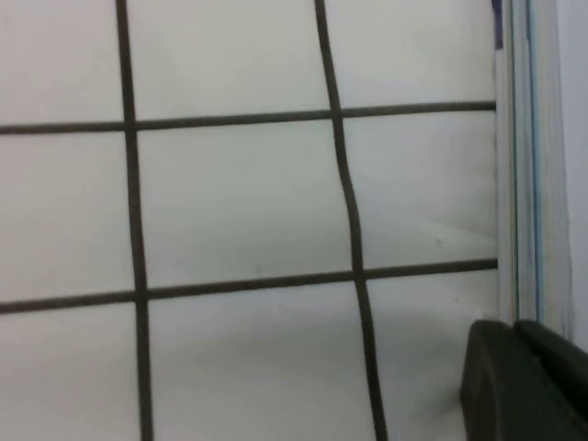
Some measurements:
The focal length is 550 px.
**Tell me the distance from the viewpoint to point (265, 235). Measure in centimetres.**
15.2 centimetres

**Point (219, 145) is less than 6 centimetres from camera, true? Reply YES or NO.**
NO

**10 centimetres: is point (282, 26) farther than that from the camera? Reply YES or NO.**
YES

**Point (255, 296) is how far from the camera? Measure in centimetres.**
14.8 centimetres

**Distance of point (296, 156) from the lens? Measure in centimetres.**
15.9 centimetres

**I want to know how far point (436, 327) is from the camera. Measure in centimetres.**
15.4 centimetres

